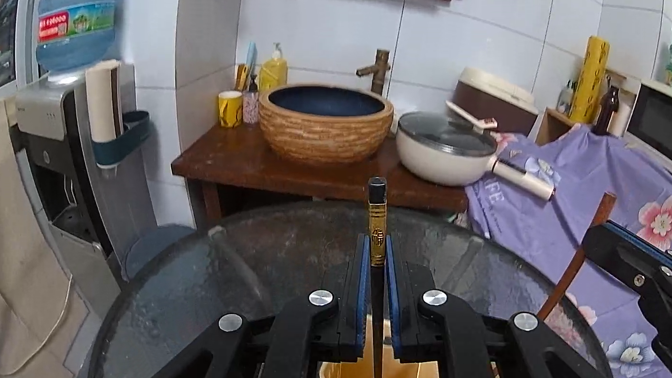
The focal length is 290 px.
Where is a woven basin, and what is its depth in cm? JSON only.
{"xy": [311, 123], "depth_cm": 65.6}
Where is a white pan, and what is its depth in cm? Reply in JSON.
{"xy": [439, 149], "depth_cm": 69.5}
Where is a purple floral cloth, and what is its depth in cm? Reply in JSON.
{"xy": [583, 164], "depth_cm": 81.9}
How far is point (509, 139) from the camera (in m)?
0.84
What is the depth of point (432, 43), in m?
1.00
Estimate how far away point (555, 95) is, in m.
1.11
